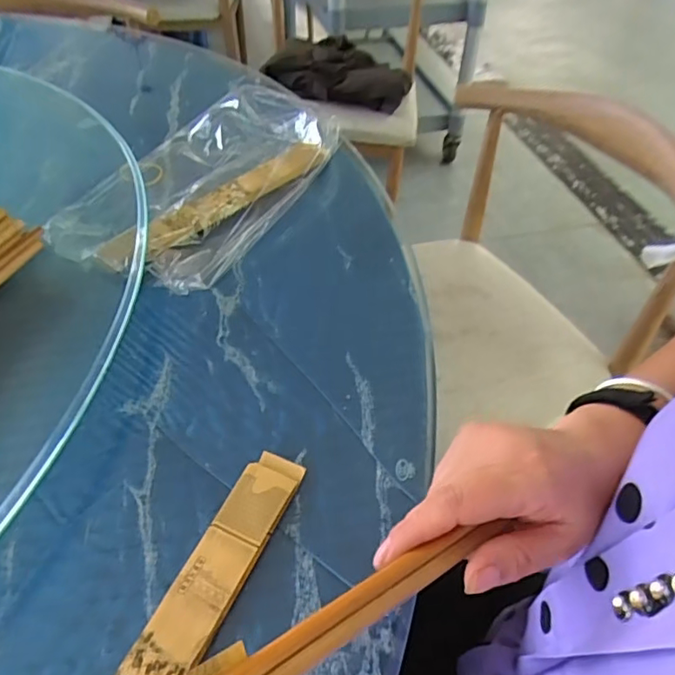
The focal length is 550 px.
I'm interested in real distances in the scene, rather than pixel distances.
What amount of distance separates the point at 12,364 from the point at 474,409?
0.56 metres

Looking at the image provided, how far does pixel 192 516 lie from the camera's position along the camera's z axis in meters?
0.33

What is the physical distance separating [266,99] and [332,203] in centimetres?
13.8

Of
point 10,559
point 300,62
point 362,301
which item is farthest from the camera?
point 300,62

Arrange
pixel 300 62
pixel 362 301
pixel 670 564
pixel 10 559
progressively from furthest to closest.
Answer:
pixel 300 62
pixel 362 301
pixel 10 559
pixel 670 564

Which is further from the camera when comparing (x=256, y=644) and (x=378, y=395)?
(x=378, y=395)

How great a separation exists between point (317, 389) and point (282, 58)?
1.19m

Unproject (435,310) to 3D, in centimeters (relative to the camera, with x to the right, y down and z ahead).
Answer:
(15.8, -4.3, 88.8)

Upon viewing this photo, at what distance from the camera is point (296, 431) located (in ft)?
1.21

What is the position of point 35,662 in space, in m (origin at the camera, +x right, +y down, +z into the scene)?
(-0.152, 0.163, 0.277)

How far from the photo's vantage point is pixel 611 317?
1.47m

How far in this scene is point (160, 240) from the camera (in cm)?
47.8

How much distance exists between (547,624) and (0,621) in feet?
0.95

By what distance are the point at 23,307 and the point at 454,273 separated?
692 mm

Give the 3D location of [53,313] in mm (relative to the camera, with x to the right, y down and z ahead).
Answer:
(-228, -19, 441)

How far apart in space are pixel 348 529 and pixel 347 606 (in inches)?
4.35

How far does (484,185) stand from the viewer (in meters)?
0.92

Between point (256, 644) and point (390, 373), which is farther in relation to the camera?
point (390, 373)

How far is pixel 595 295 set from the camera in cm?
157.4

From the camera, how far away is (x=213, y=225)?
50.8 cm

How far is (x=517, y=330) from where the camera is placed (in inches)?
34.37

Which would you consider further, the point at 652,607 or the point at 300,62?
the point at 300,62

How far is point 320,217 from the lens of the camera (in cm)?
56.4
